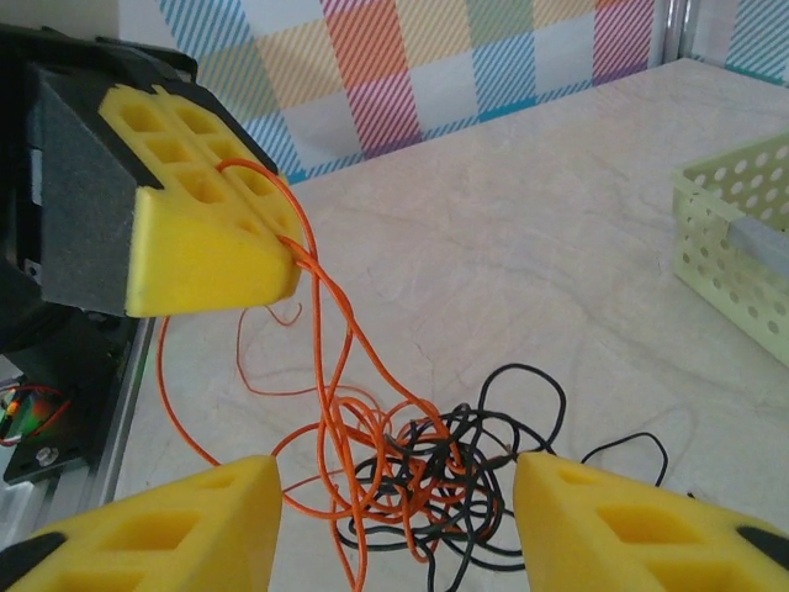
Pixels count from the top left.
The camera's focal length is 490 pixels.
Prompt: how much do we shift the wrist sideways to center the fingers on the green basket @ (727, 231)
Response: 18.6 cm right.

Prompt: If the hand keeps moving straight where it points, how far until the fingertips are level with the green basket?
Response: Approx. 18.8 cm.

